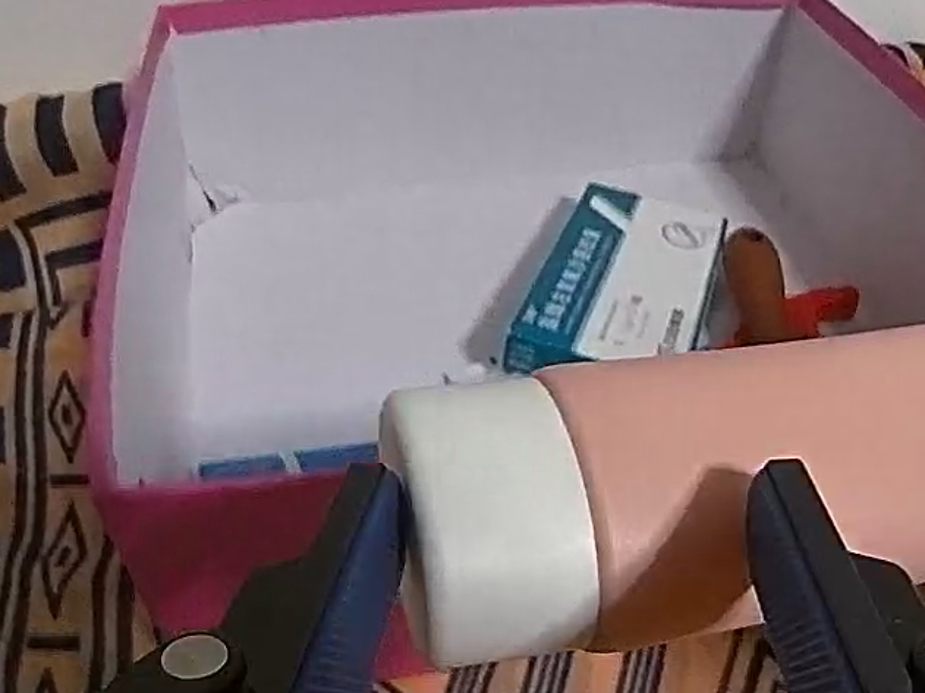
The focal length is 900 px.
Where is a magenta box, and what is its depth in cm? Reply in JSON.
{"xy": [352, 176], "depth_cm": 40.6}
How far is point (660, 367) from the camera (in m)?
0.14
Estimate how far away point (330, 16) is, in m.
0.35
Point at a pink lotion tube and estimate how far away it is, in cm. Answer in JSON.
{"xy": [579, 500], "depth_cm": 11.8}
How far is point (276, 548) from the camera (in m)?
0.18
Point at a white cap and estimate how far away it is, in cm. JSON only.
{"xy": [506, 560], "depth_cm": 11.2}
